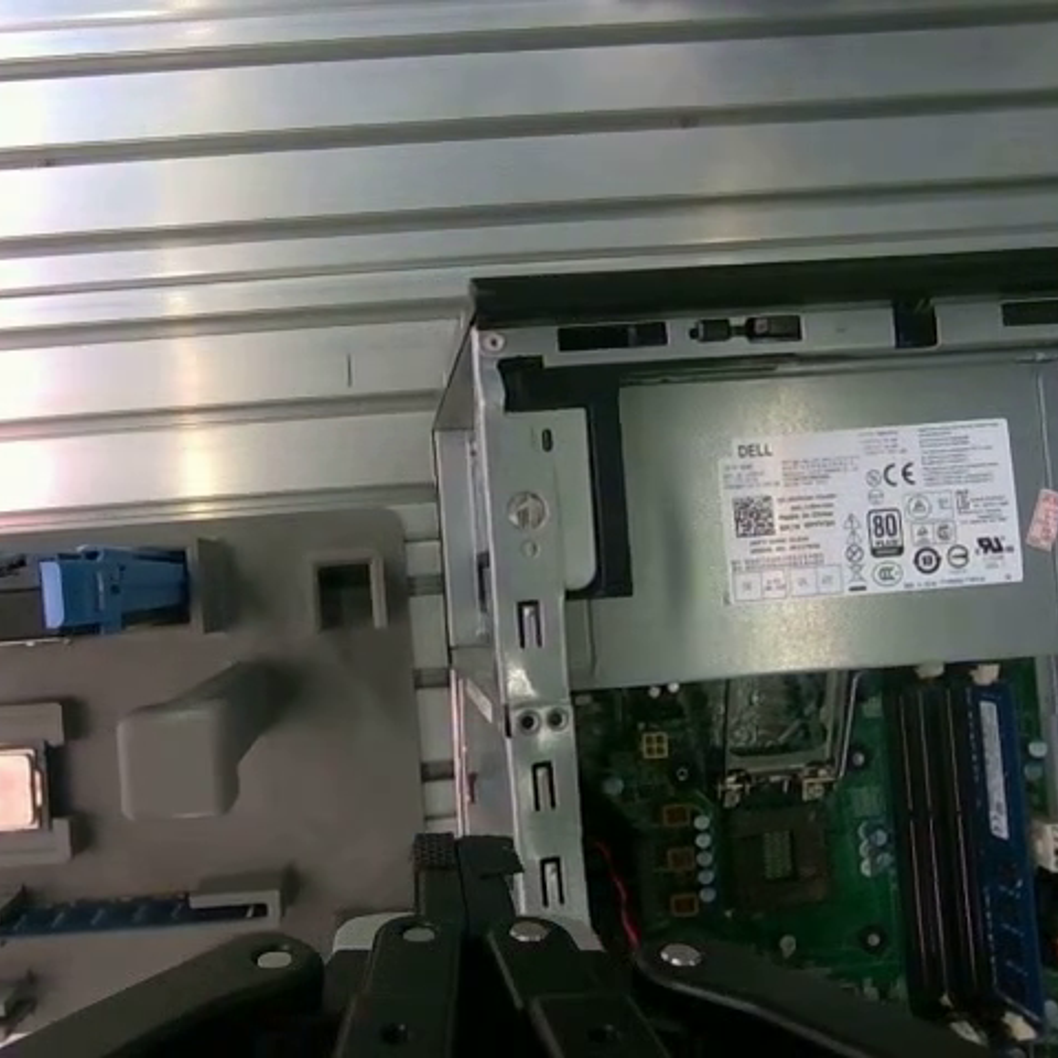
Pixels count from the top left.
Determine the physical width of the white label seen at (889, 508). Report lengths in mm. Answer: 42
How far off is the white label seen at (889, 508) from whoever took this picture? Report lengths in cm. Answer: 22.3
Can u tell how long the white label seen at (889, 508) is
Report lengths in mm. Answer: 76
